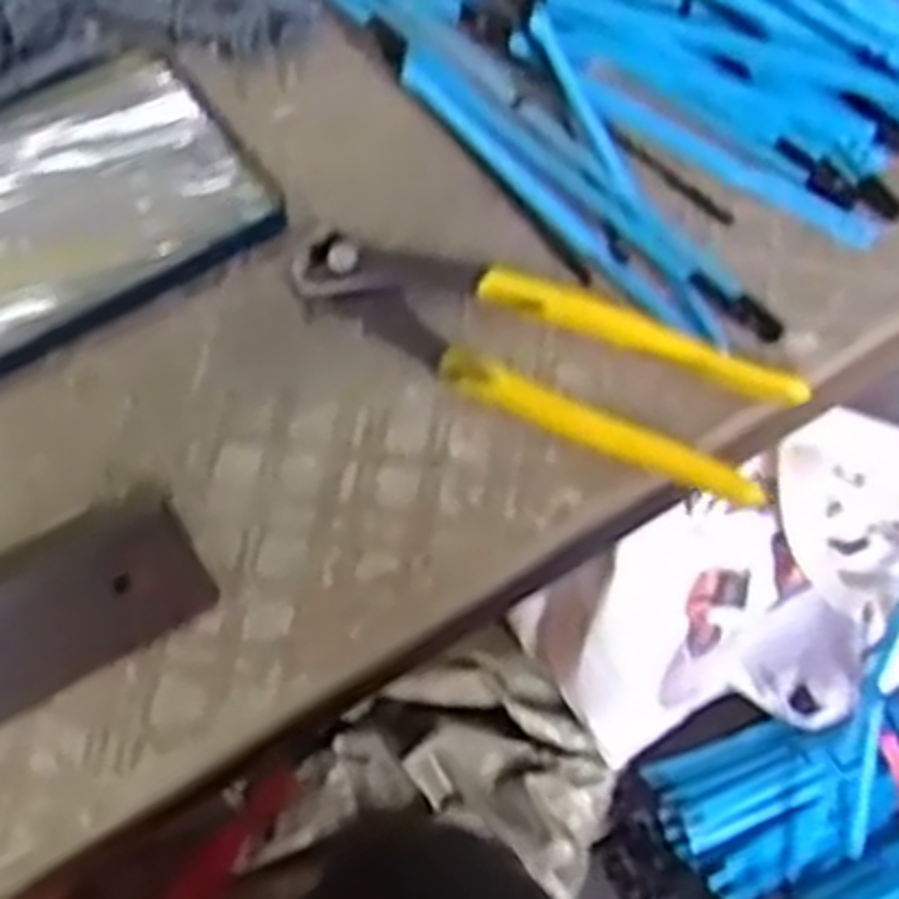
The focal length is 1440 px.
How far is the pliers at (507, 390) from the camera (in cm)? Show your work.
Edge pixels: (305, 302), (763, 487)
Physical size across the line of sight ≈ 16.0 cm
Size in pixels = √((763 − 305)² + (487 − 302)²) = 494 px
Distance from the camera = focal length × physical size / size in pixels = 1440 × 16.0 / 494 = 46.6 cm
